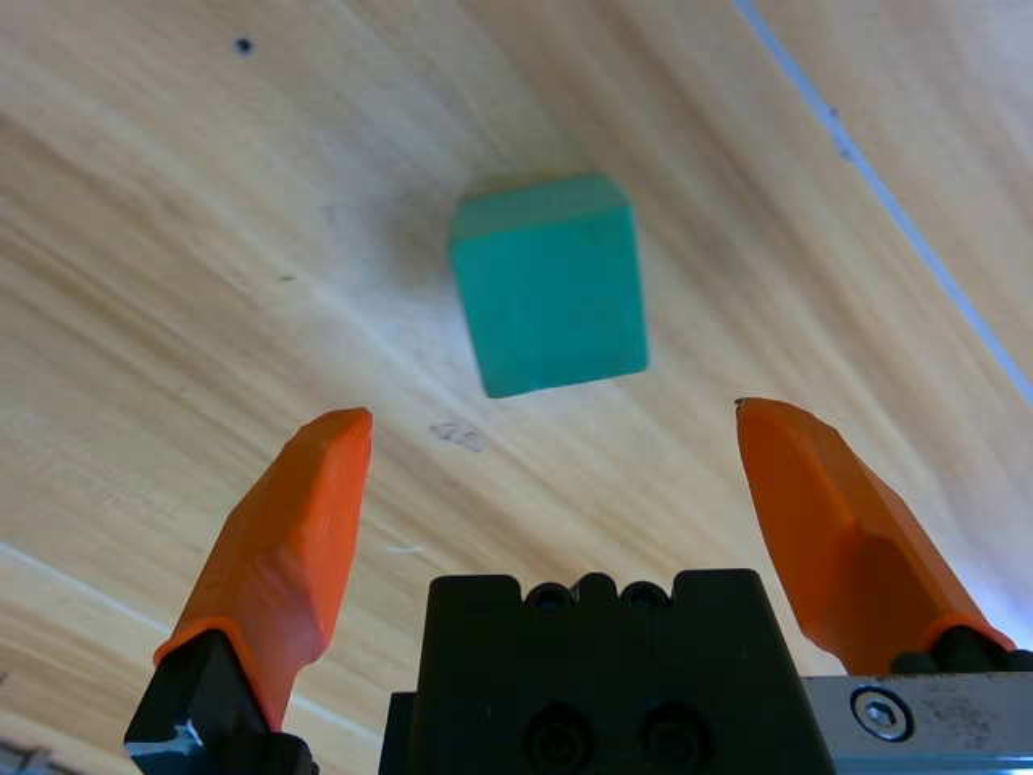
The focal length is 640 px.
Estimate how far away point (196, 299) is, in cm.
18.3
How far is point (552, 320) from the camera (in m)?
0.14
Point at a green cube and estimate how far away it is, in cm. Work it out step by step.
Pixel: (543, 254)
Edges: (463, 302), (638, 268)
Size in the image = sqrt((638 - 463)^2 + (302 - 268)^2) = 178 px
Actual size: about 3.9 cm
Depth = focal length * actual size / size in the image = 640 * 3.9 / 178 = 14.0 cm
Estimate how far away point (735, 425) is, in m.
0.21
